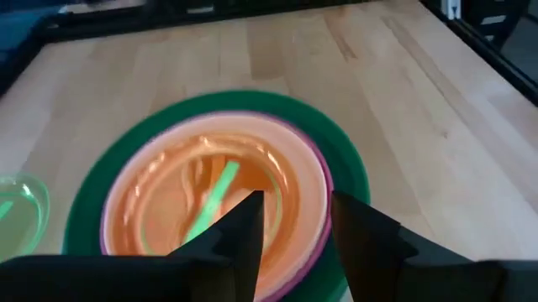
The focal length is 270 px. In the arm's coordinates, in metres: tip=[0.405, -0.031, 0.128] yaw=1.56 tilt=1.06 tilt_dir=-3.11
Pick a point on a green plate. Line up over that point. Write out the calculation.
Green plate: at (322, 288)
Going straight down, the gripper lands at: (297, 271)
Error right in the image ≈ 0.015 m
Error up in the image ≈ -0.010 m
Image right, in the arm's axes = (cos(yaw), sin(yaw)) = (cos(1.56), sin(1.56)) = (0.011, 1.000)
Image up, in the arm's axes = (-sin(yaw), cos(yaw)) = (-1.000, 0.011)
Move = error right * image right + error up * image up = 0.015 * (0.011, 1.000) + (-0.010) * (-1.000, 0.011) = (0.010, 0.015) m
Goal = tip + move = (0.405, -0.031) + (0.010, 0.015) = (0.415, -0.016) m
Length of the move = sqrt(0.010^2 + 0.015^2) = 0.018 m
Lined up to begin with (within 0.02 m)? 0.018 < 0.02, so yes
